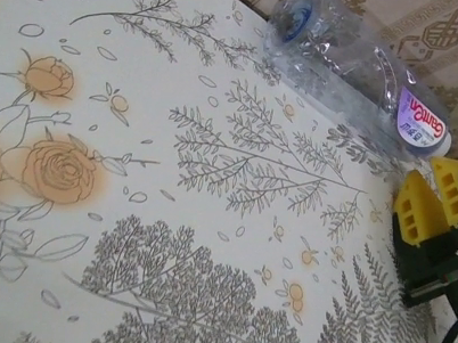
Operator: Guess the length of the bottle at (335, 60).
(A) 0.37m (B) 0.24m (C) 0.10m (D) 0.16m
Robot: (D) 0.16m
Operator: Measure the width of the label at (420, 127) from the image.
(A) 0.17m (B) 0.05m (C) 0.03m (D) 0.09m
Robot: (C) 0.03m
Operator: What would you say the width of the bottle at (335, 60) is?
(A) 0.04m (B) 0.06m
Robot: (B) 0.06m
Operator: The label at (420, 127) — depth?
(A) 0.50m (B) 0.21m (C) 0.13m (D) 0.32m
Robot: (D) 0.32m
